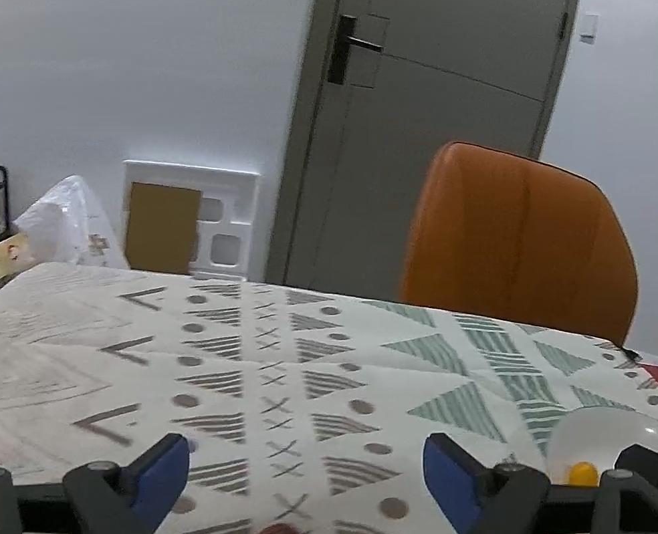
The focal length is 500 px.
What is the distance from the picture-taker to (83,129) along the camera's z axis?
4.941 feet

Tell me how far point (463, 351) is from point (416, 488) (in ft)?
0.614

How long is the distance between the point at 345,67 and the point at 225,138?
453mm

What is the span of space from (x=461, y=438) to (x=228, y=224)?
4.671 feet

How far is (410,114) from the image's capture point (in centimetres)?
160.6

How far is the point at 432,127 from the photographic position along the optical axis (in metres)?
1.631

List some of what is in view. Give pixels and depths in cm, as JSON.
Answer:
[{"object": "grey interior door", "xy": [447, 64], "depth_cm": 154.4}, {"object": "orange upholstered chair", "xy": [521, 244], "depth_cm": 79.8}, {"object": "table", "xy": [59, 358], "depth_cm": 32.9}]

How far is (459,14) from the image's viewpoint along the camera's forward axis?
4.842 feet

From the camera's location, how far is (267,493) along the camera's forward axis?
0.253 metres

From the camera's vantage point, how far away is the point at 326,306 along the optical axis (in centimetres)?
48.3

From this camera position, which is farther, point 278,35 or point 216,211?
point 216,211

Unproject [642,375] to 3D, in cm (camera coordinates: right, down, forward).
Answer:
(35.2, 11.0, 46.7)

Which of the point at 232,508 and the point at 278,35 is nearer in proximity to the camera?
the point at 232,508

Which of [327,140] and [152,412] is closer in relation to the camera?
[152,412]

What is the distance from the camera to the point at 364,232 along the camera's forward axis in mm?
1757

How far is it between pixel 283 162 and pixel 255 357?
4.339ft

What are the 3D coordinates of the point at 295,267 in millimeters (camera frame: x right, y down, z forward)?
(-121, 2, 1789)

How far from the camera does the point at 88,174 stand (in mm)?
1570
